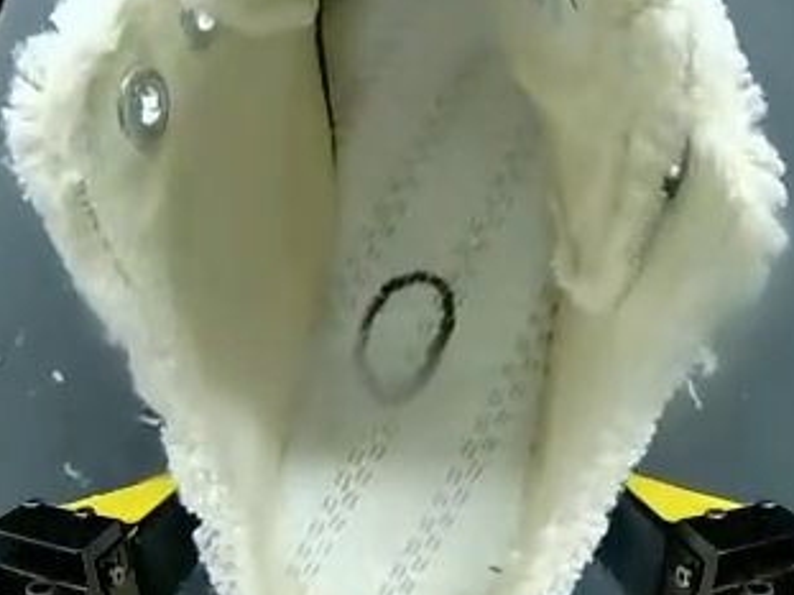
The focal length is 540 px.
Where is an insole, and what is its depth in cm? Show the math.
Position in the image: (422, 389)
Edge pixels: (330, 273), (551, 295)
Size in pixels = sqrt((551 - 330)^2 + (295 - 273)^2) = 222 px
Physical size ≈ 5.9 cm
Distance = focal length * physical size / size in pixels = 540 * 5.9 / 222 = 14.4 cm
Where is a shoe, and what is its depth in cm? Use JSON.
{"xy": [417, 203], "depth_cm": 14.4}
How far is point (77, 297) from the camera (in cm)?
14.8
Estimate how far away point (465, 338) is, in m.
0.14
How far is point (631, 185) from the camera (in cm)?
5.9
